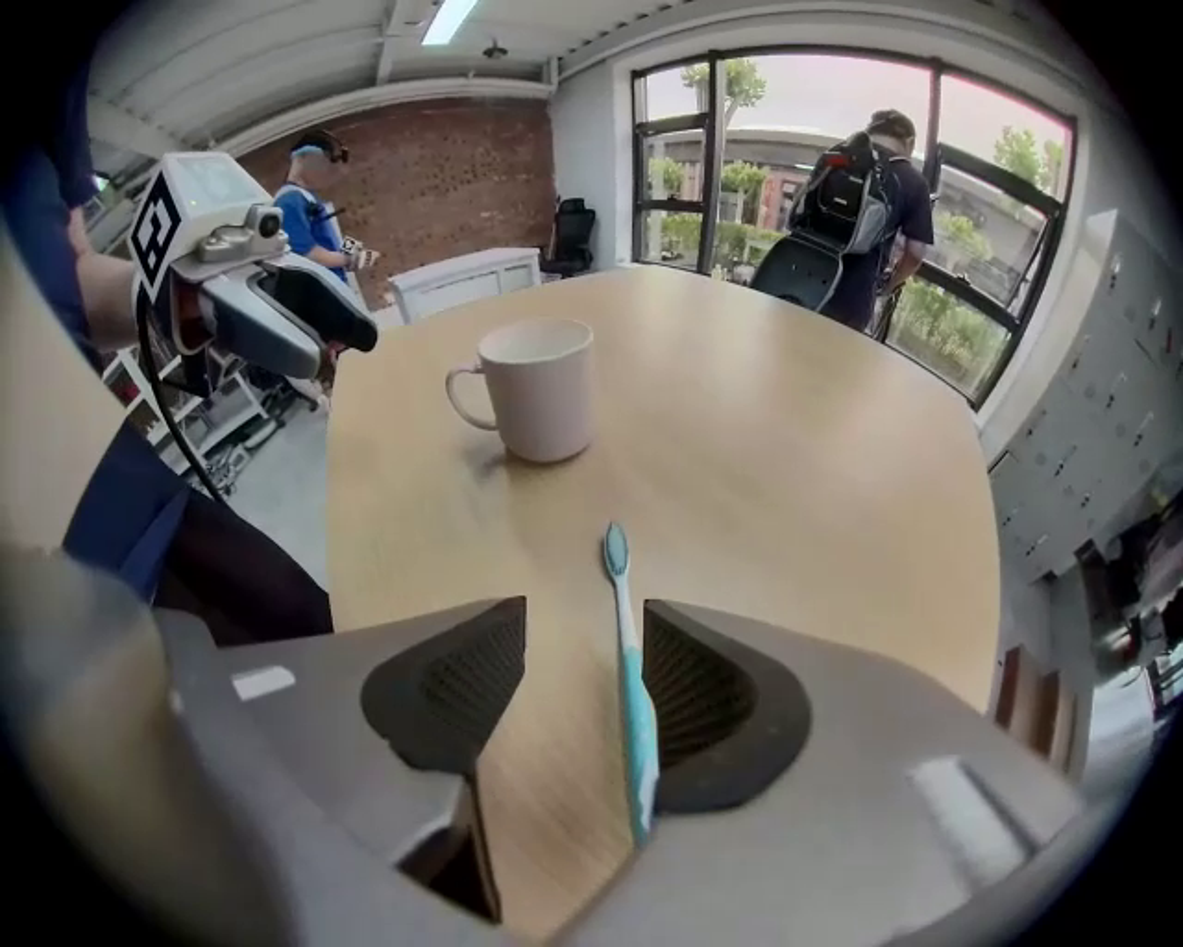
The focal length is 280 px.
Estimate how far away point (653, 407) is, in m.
0.260
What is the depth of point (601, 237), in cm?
248.3
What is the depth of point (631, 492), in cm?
19.2
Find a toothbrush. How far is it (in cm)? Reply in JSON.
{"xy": [638, 714], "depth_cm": 9.8}
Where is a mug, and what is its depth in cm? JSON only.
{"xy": [536, 367], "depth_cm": 16.0}
